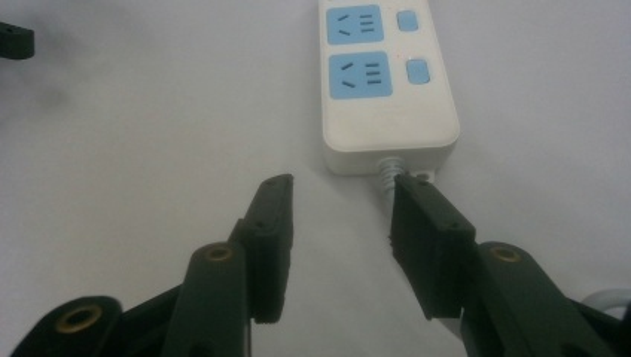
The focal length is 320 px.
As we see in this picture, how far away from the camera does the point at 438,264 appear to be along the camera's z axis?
72 millimetres

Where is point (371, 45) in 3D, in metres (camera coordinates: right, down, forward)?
(0.034, -0.080, 0.193)

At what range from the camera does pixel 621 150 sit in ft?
0.60

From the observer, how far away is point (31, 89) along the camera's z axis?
9.45 inches

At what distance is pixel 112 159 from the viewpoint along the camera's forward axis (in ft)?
0.68

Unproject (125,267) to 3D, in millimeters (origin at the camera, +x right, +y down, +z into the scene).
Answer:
(-103, 49, 176)

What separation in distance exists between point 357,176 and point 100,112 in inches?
7.27

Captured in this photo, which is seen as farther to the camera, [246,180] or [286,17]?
[286,17]

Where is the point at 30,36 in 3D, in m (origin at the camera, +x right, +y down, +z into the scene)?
(-0.185, -0.092, 0.209)

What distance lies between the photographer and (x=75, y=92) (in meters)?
0.23

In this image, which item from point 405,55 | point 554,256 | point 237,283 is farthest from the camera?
point 405,55

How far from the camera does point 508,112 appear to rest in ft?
0.66

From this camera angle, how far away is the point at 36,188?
0.20 metres

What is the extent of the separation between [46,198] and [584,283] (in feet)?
0.99

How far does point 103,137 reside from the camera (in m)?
0.22

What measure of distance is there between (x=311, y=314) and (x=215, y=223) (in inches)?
2.87

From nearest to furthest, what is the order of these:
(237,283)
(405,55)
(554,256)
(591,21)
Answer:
(237,283) < (554,256) < (405,55) < (591,21)

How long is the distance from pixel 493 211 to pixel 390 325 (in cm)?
8.2

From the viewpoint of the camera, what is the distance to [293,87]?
0.727ft

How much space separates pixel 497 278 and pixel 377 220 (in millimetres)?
115

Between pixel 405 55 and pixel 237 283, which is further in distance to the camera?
pixel 405 55

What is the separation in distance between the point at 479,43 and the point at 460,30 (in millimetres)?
18
